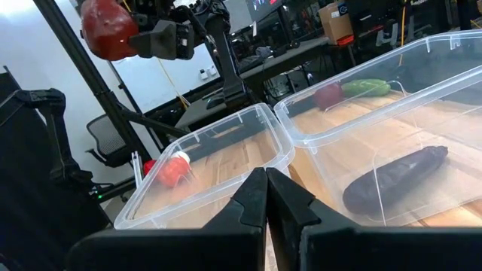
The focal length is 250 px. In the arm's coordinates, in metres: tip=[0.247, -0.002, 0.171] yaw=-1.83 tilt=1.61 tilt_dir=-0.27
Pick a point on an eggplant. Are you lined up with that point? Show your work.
Eggplant: pixel (395, 179)
Going straight down, the gripper lands at: (296, 237)
Offset right in the picture: about 0.098 m
Offset up in the picture: about 0.115 m
Picture right, in the arm's axes = (cos(yaw), sin(yaw)) = (cos(-1.83), sin(-1.83)) = (-0.256, -0.967)
Picture up, in the arm's axes = (-sin(yaw), cos(yaw)) = (0.967, -0.256)
Move = offset right * picture right + offset up * picture up = 0.098 * (-0.256, -0.967) + 0.115 * (0.967, -0.256) = (0.086, -0.124) m
Target = tip + move = (0.247, -0.002) + (0.086, -0.124) = (0.333, -0.126) m
Distance to move = sqrt(0.086^2 + (-0.124)^2) = 0.151 m
Lined up (within 0.02 m)? 0.151 >= 0.02, so no
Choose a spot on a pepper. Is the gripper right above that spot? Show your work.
Pepper: pixel (108, 29)
Going straight down, the gripper lands at: (296, 237)
Offset right in the picture: about -0.146 m
Offset up in the picture: about 0.253 m
Picture right, in the arm's axes = (cos(yaw), sin(yaw)) = (cos(-1.83), sin(-1.83)) = (-0.256, -0.967)
Picture up, in the arm's axes = (-sin(yaw), cos(yaw)) = (0.967, -0.256)
Move = offset right * picture right + offset up * picture up = -0.146 * (-0.256, -0.967) + 0.253 * (0.967, -0.256) = (0.282, 0.076) m
Target = tip + move = (0.247, -0.002) + (0.282, 0.076) = (0.529, 0.074) m
Distance to move = sqrt(0.282^2 + 0.076^2) = 0.292 m
Lined up (within 0.02 m)? 0.292 >= 0.02, so no
